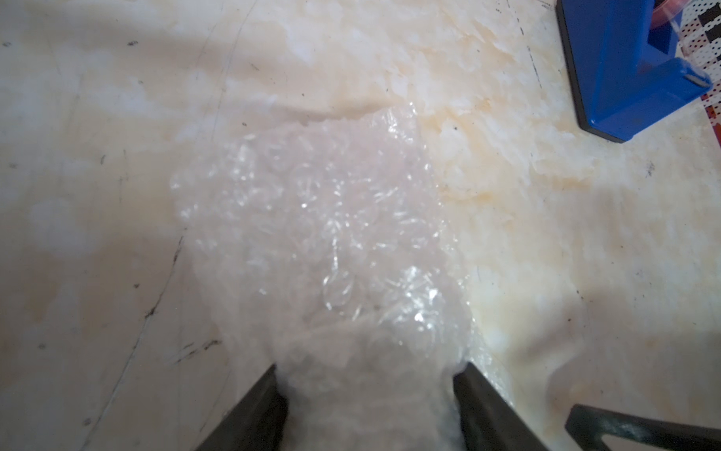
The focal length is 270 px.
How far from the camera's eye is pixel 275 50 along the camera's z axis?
15.0 centimetres

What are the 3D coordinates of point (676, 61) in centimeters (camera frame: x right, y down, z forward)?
(22.9, -11.2, 18.5)

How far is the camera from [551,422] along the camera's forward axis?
0.15 m

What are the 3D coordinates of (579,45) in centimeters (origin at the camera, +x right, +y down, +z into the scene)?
(20.8, -16.0, 24.6)

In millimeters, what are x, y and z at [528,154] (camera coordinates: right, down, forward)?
(131, -52, 203)

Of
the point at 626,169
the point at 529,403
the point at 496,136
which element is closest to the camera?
the point at 529,403

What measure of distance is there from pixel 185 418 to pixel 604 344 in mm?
253

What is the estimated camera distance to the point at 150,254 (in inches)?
4.33

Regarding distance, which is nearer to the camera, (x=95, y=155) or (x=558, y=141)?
(x=95, y=155)

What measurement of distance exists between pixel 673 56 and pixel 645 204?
12.1 cm

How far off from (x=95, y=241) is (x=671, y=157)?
49.6cm

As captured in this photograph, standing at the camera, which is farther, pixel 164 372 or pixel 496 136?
pixel 496 136

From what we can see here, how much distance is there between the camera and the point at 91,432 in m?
0.09

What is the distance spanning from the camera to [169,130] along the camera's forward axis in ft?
0.40

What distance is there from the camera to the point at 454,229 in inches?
6.38

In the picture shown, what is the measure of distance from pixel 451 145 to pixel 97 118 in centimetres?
18.3

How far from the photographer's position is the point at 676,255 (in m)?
0.24

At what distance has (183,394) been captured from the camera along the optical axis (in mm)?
103

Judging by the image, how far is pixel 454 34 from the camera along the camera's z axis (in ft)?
0.68

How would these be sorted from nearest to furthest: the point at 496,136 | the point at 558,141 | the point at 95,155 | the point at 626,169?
the point at 95,155, the point at 496,136, the point at 558,141, the point at 626,169

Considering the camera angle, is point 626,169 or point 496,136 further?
point 626,169

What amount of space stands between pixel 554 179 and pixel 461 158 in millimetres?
91

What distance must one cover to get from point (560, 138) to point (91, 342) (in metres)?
0.32
